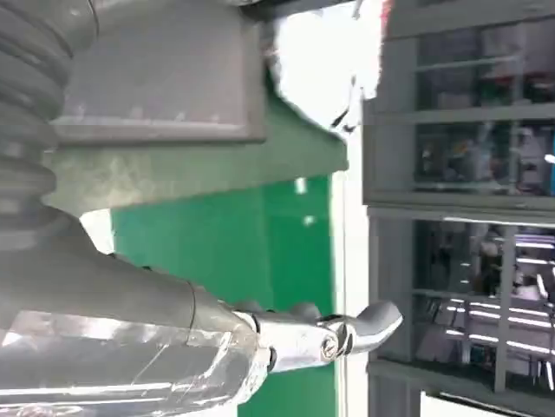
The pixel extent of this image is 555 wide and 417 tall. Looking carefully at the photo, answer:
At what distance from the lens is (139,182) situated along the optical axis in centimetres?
34.6

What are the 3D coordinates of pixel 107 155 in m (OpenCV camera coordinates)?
(-0.138, -0.044, 0.320)

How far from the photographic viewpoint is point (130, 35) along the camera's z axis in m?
0.299

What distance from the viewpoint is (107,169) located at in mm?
321

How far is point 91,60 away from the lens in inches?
10.75

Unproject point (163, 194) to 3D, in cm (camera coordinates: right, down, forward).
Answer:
(-10.8, -1.4, 36.9)

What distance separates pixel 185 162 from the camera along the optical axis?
1.274ft

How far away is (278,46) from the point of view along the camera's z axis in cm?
43.8

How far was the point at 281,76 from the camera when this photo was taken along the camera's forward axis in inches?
17.84

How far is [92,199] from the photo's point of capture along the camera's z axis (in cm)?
31.2

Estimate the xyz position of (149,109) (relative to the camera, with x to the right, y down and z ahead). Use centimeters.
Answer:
(-10.4, -8.1, 31.7)

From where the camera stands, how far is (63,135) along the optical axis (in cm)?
26.5
